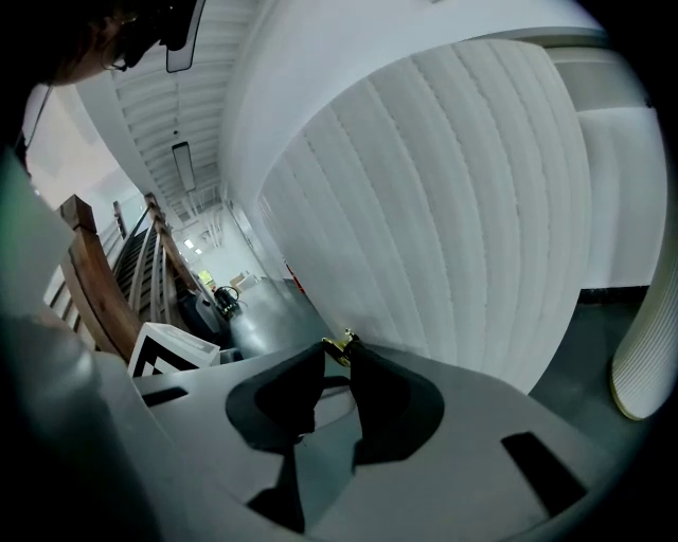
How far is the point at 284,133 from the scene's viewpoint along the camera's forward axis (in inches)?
36.70

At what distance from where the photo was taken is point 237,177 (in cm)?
190.4

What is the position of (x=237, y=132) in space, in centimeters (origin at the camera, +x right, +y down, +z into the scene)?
(-115.5, -152.6, 130.3)

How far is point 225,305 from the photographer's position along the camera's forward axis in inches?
116.37

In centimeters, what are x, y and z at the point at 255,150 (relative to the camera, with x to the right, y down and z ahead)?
(-83.3, -115.8, 127.3)

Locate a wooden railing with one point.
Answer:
(96, 276)

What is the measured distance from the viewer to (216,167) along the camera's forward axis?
243.0cm

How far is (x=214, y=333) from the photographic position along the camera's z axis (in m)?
1.453

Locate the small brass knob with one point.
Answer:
[339, 344]

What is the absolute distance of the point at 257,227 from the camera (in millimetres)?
2353

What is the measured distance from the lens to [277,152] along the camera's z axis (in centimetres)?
110.1

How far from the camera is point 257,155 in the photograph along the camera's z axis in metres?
1.291
